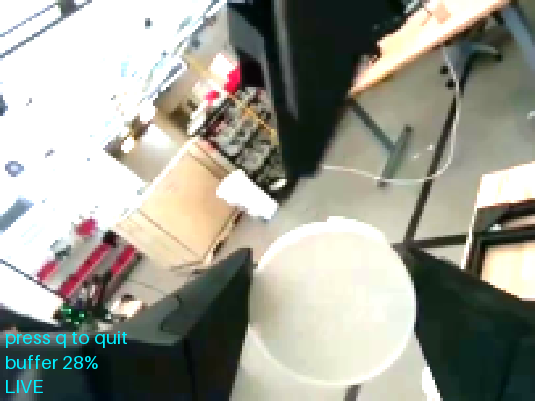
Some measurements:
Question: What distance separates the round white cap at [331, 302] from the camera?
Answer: 0.09m

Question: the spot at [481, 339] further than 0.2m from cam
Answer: no

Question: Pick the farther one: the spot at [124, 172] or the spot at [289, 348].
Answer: the spot at [124, 172]

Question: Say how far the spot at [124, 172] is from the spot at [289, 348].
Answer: 5.52m

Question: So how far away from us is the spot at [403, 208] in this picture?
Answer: 2.28m

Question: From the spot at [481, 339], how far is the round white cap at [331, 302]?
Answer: 0.03m

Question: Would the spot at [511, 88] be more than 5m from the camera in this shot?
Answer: no

